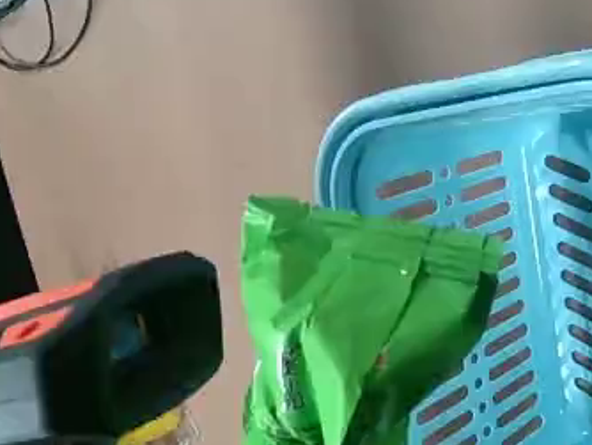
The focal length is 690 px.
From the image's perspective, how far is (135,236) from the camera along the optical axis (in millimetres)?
1029

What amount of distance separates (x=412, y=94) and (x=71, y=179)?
2.991 feet

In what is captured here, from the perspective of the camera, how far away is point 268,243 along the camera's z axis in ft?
0.51

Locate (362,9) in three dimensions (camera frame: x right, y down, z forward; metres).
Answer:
(0.058, -0.182, 0.592)

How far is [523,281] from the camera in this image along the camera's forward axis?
1.651ft

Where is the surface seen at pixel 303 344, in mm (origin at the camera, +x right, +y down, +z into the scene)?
(2, 26, 146)

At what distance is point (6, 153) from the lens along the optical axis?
1.35 meters

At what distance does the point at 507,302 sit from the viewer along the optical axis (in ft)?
1.63

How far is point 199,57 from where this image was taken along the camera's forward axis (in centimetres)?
79.5

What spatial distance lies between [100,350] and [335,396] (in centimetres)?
8.6

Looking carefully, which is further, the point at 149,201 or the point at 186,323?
the point at 149,201

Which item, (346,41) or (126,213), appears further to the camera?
(126,213)

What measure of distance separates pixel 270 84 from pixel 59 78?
50.7 centimetres

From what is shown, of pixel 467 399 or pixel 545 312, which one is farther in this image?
pixel 545 312

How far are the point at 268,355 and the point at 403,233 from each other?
1.65 inches

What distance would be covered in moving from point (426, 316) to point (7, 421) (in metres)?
0.12

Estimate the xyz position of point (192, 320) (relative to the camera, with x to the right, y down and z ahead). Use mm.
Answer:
(-33, 32, 228)

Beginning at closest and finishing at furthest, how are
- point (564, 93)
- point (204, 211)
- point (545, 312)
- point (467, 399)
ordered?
point (564, 93) < point (467, 399) < point (545, 312) < point (204, 211)

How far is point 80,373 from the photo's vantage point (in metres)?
0.19

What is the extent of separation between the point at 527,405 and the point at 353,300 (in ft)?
1.36

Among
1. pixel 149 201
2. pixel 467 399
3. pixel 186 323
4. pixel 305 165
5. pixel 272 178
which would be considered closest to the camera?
pixel 186 323

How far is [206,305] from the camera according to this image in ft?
0.76

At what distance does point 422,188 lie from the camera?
0.44 metres
